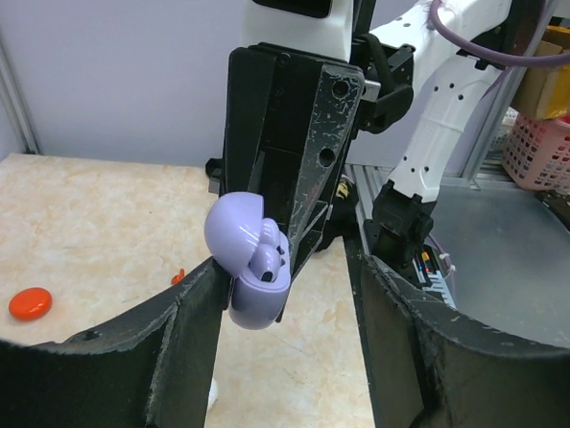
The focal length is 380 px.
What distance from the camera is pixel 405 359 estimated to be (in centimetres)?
8.9

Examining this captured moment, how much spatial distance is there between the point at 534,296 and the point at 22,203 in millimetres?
908

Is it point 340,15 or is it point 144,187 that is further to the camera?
point 144,187

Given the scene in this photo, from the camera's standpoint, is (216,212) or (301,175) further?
(301,175)

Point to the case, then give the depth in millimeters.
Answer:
(253, 273), 133 millimeters

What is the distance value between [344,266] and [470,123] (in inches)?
17.93

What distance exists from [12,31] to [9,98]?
0.444ft

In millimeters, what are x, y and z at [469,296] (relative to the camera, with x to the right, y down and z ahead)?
(298, 133, 596)

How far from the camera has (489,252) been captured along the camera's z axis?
685mm

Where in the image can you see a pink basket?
(545, 154)

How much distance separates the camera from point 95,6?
0.693m

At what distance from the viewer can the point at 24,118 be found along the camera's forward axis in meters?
0.816

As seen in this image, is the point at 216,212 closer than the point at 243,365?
Yes

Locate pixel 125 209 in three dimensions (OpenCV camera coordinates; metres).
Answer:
(-0.297, -0.008, 0.699)

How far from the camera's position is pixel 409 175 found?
53.4cm

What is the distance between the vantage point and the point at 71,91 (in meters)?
0.790

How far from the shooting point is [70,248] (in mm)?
609

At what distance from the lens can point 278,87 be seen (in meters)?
0.190

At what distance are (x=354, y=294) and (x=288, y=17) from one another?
47.3cm
